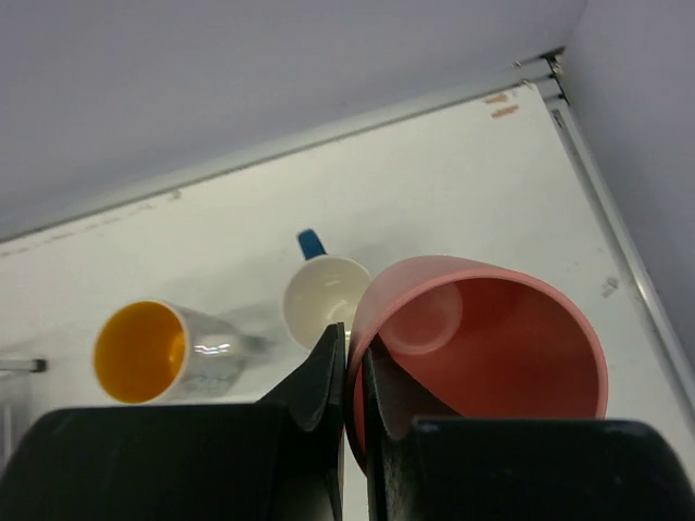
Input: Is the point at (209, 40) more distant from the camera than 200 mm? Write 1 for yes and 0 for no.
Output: 1
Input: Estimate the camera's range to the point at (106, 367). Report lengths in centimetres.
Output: 35.3 cm
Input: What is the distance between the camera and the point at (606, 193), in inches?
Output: 18.0 in
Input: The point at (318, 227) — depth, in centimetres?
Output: 47.5 cm
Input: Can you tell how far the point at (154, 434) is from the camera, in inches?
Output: 1.3 in
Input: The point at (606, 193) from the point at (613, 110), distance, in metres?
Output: 0.086 m
